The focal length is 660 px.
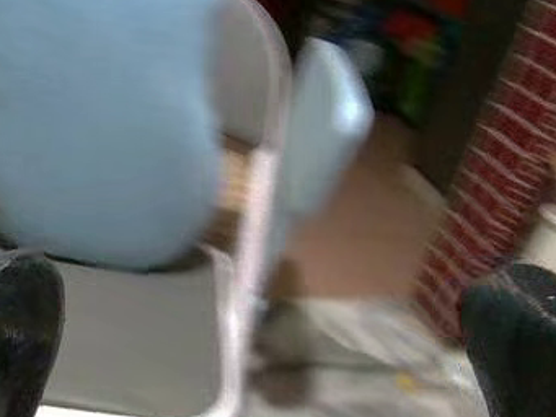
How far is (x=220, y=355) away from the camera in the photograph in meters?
0.731

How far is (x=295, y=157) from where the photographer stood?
0.971 meters

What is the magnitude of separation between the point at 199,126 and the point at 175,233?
0.140 metres

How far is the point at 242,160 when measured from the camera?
2.824 ft

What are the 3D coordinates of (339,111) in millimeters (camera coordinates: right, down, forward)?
(78, -125, 884)

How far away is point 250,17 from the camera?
851mm

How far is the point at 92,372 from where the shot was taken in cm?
65.6

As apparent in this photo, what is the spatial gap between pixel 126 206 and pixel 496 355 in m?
0.737

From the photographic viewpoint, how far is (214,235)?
2.989 feet

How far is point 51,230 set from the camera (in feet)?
2.614

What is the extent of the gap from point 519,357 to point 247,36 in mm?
801

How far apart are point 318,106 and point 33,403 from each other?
0.901 m

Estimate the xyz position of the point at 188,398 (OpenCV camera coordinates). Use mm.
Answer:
(-92, 194, 657)

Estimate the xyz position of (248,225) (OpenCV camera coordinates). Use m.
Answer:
(-0.039, 0.023, 0.845)

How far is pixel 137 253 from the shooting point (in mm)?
824

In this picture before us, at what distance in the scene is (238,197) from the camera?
870 mm
